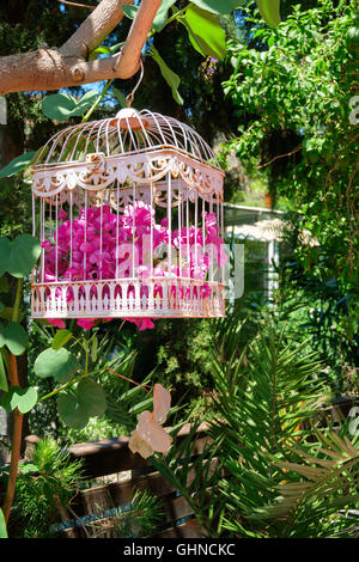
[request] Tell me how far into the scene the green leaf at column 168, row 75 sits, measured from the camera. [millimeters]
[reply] Roughly 1465 millimeters
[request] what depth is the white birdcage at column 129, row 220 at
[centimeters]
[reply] Roughly 130.3 centimeters
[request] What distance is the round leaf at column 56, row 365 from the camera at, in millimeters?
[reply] Roughly 1366 millimeters
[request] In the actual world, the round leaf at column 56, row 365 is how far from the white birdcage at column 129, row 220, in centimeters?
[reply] Roughly 25.7 centimeters
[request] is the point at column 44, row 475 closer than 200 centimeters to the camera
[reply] Yes
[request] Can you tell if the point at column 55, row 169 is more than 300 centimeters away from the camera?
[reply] No
